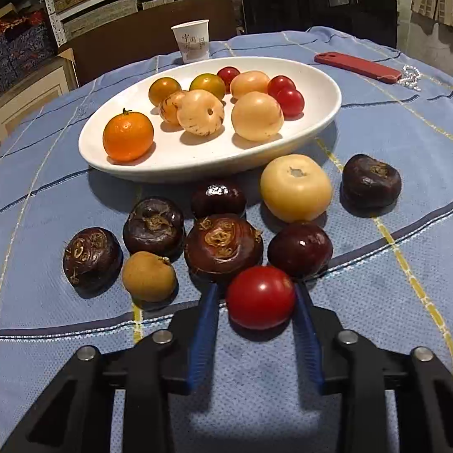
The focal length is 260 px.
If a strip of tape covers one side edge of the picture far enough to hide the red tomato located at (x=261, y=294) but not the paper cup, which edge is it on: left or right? right
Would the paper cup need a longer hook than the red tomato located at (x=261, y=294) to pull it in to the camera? yes
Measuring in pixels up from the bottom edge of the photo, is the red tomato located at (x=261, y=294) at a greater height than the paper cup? no
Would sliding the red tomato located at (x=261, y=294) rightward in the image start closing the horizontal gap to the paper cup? no
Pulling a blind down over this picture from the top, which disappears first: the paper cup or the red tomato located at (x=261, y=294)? the paper cup
